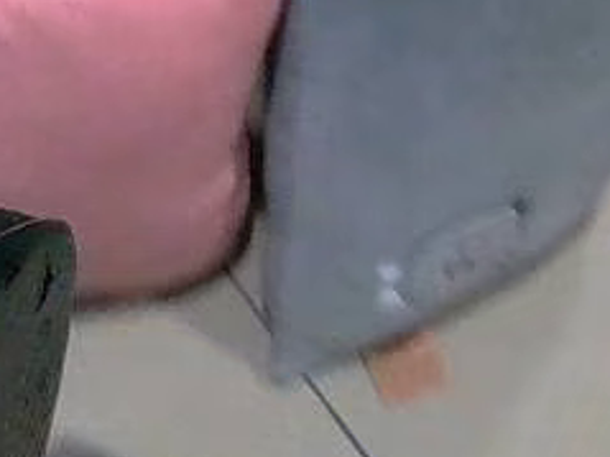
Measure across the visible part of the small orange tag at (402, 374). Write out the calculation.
Actual span ≈ 4.4 cm
Opposite edges: (373, 386), (442, 358)
Span in pixels = √((442 − 373)² + (386 − 358)²) = 74 px
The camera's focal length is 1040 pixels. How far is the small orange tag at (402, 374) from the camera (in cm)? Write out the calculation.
Distance from the camera = focal length × actual span / span in pixels = 1040 × 4.4 / 74 = 61.8 cm
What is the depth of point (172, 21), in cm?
43.7
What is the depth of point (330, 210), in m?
0.51
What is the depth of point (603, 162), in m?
0.57
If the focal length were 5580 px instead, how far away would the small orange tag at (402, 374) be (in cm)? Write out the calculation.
Distance from the camera = focal length × actual span / span in pixels = 5580 × 4.4 / 74 = 331.8 cm
